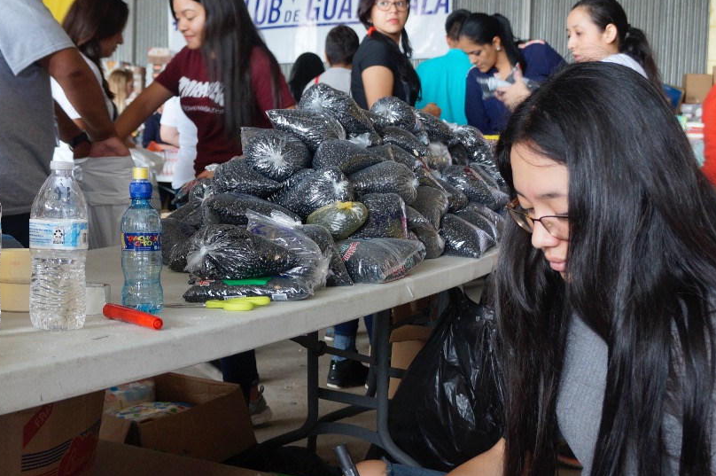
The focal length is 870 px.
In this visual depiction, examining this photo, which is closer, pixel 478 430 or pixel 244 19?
pixel 478 430

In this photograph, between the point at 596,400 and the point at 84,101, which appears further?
the point at 84,101

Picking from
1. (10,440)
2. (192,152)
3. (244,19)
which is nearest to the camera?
(10,440)

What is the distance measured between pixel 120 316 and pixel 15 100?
4.18 feet

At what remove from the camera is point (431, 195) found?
7.45ft

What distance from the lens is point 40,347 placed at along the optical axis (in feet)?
3.59

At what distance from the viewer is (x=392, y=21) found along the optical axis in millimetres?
3521

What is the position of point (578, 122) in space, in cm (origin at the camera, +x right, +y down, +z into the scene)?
(26, -13, 104)

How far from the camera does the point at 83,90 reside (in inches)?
93.3

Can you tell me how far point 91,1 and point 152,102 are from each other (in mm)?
567

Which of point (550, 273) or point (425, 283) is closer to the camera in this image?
point (550, 273)

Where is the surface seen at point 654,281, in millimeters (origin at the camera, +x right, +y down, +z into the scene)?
(334, 50, 1014)

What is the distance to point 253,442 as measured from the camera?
2.41 m

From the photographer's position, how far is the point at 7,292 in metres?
1.32

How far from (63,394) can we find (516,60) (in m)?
3.89

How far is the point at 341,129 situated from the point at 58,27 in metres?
0.84

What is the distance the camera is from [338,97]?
2291 millimetres

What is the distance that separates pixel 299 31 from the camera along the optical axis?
1032 centimetres

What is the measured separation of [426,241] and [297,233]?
0.52m

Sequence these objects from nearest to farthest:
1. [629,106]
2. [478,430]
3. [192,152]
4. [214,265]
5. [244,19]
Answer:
[629,106], [214,265], [478,430], [244,19], [192,152]

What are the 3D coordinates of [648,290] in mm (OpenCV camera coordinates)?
(327, 60, 1014)

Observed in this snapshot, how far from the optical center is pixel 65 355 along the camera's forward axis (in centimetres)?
106

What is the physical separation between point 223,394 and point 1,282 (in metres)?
1.12
